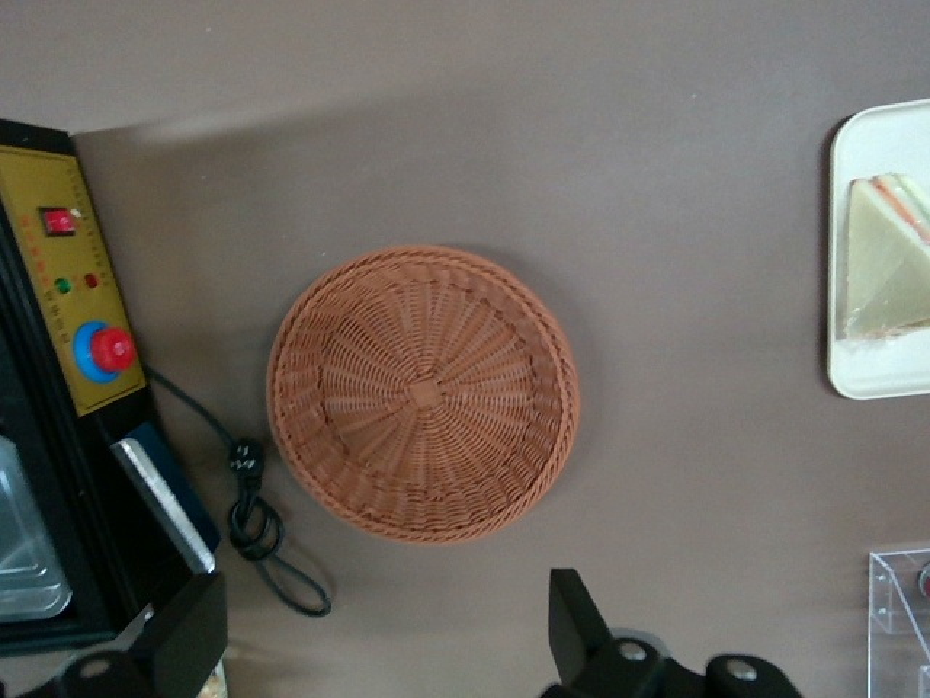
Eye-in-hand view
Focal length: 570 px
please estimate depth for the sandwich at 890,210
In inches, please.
19.1 inches.
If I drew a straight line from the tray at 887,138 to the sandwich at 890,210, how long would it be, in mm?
64 millimetres.
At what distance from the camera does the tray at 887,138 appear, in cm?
49.3 centimetres.
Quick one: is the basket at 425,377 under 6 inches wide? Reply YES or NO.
NO.
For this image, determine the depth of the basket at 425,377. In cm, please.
56.5 centimetres.
